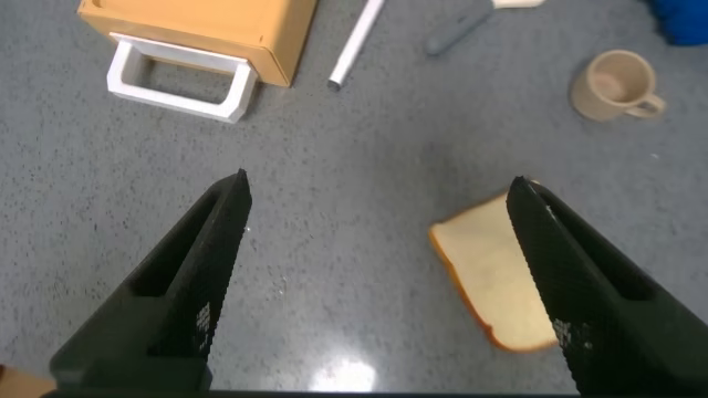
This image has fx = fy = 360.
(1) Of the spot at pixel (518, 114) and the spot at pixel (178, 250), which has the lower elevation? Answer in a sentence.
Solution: Of the spot at pixel (518, 114) and the spot at pixel (178, 250), the spot at pixel (518, 114) is lower.
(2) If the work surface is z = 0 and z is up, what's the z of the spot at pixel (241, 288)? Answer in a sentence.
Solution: The spot at pixel (241, 288) is 0.000 m above the work surface.
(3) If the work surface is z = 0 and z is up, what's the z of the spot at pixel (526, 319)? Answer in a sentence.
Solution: Measured up from the work surface, the spot at pixel (526, 319) is at 0.019 m.
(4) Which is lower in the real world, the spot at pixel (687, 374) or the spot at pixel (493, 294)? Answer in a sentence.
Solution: Of the spot at pixel (687, 374) and the spot at pixel (493, 294), the spot at pixel (493, 294) is lower.
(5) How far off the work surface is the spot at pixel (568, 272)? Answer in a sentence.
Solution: Relative to the work surface, the height of the spot at pixel (568, 272) is 0.255 m.
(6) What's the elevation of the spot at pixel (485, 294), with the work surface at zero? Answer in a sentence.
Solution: The spot at pixel (485, 294) is 0.020 m above the work surface.
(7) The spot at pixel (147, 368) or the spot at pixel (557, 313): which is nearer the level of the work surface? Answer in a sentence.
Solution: The one that's lower is the spot at pixel (557, 313).
